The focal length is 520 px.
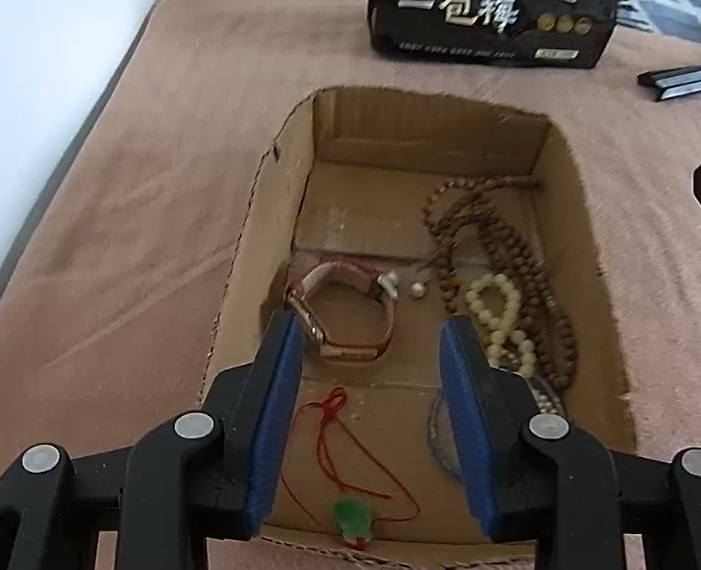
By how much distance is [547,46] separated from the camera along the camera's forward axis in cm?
41.9

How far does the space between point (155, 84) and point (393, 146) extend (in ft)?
0.742

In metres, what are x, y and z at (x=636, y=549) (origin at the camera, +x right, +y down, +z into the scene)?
(0.140, 0.141, 0.208)

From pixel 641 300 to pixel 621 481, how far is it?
0.267 meters

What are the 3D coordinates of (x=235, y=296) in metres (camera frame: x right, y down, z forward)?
(-0.051, 0.006, 0.228)

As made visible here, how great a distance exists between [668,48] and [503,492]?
2.017 feet

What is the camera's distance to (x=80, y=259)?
301 millimetres

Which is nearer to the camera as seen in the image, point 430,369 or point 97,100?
point 430,369

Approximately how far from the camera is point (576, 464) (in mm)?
71

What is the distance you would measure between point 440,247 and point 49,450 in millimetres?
248

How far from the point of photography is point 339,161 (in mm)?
349

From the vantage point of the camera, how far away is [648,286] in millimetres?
301

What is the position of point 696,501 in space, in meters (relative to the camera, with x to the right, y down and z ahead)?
(0.051, 0.035, 0.060)

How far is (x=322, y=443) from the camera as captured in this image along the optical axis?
9.59 inches

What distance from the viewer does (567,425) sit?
7.9 cm

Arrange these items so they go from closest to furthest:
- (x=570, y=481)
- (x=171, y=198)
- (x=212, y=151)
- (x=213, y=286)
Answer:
(x=570, y=481), (x=213, y=286), (x=171, y=198), (x=212, y=151)

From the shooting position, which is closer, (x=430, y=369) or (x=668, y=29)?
(x=430, y=369)

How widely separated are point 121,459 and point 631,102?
1.631 feet

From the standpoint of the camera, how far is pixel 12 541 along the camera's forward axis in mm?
61

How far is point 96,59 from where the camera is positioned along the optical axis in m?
0.383

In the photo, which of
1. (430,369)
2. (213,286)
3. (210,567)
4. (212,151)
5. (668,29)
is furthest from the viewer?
(668,29)

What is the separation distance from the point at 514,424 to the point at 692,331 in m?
0.274

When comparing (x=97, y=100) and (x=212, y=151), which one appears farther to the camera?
(x=97, y=100)
